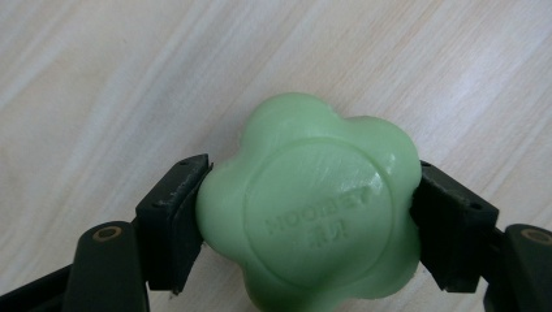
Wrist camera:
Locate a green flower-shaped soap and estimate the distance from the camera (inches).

(x=313, y=209), 2.9 inches

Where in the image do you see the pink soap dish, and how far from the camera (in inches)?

There isn't a pink soap dish in this view.

